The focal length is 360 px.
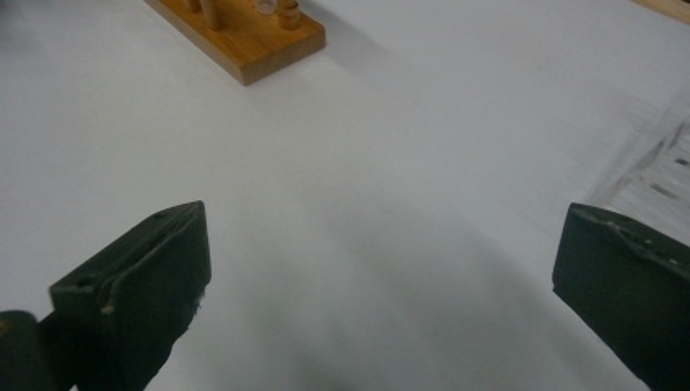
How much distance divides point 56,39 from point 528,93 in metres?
0.320

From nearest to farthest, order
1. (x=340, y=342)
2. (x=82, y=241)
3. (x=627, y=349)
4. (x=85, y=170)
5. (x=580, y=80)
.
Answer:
1. (x=627, y=349)
2. (x=340, y=342)
3. (x=82, y=241)
4. (x=85, y=170)
5. (x=580, y=80)

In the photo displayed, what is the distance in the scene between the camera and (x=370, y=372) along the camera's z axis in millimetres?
129

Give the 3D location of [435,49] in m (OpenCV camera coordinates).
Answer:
(0.065, -0.103, 0.251)

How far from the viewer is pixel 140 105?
0.680 feet

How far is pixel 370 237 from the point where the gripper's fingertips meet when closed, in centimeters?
5.1

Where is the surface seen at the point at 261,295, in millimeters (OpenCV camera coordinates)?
(-34, 41, 145)

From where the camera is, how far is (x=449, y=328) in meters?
0.139

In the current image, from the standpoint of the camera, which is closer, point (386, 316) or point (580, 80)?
point (386, 316)

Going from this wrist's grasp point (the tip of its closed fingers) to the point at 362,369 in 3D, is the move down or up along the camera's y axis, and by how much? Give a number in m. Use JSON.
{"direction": "down", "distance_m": 0.058}

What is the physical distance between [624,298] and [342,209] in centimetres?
11.7

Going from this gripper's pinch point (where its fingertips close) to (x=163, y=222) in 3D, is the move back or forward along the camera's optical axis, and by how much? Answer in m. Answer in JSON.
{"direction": "back", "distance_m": 0.038}

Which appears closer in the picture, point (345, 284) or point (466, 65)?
point (345, 284)

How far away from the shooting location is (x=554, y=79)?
23.6 centimetres

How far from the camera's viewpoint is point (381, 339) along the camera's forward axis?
0.446 ft

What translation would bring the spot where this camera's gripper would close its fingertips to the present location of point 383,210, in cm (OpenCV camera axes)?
(1.0, 0.1, 5.8)

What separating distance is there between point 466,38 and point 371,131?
4.91 inches

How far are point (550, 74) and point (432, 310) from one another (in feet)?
0.630

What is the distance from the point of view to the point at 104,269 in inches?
2.31

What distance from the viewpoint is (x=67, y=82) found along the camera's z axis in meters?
0.217

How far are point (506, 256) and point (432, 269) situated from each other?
1.40 inches

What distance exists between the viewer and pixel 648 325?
6.4 centimetres

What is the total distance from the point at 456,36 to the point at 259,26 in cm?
14.2

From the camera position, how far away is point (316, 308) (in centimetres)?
14.2

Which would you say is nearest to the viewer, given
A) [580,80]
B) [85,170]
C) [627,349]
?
[627,349]

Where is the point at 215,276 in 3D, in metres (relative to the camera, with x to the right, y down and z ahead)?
(-0.054, 0.034, 0.149)
